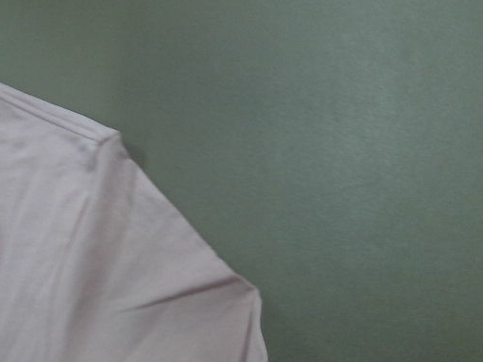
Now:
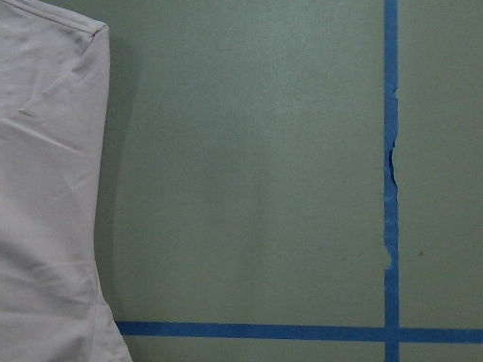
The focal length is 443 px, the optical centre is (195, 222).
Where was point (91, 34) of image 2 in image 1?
[97, 143]
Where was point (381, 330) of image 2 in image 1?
out of view
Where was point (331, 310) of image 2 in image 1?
out of view
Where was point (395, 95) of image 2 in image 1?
out of view
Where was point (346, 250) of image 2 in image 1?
out of view
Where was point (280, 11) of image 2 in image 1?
[354, 121]
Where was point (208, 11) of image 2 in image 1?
[255, 119]
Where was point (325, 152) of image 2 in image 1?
[420, 331]
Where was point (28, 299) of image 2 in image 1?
out of view
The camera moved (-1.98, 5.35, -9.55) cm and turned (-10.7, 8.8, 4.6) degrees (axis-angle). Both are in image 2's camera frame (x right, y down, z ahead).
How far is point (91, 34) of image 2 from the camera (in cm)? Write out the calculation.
In image 1: (97, 143)
Lens distortion: small
With the camera's turn undone = (97, 143) rotated by (10.7, -8.8, -4.6) degrees = (5, 59)
Parallax in x = 5 - 91 = -86 px
Pixels from centre = 5 - 195 = -190 px
Depth = (focal length * move right - pixels from centre * move ahead) / parallax = (443 * (-1.98) - (-190) * (-9.55)) / (-86) = (-877.14 - 1814.5) / (-86) = -2691.64 / (-86) = 31.3 cm
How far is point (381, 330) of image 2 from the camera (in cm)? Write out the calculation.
In image 1: out of view, so can't triangulate
Depth ~ 30.8 cm
